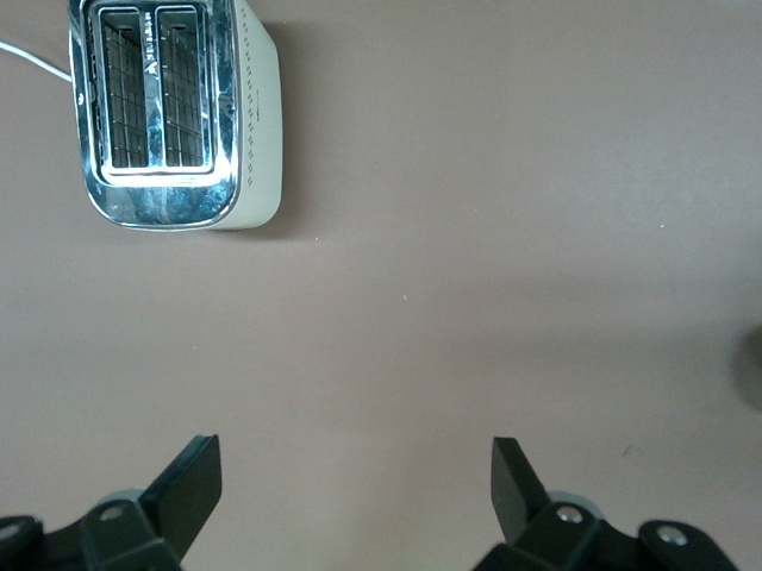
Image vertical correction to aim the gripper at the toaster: up
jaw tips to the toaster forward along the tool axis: 0.302 metres
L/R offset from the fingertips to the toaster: left: 0.193 metres
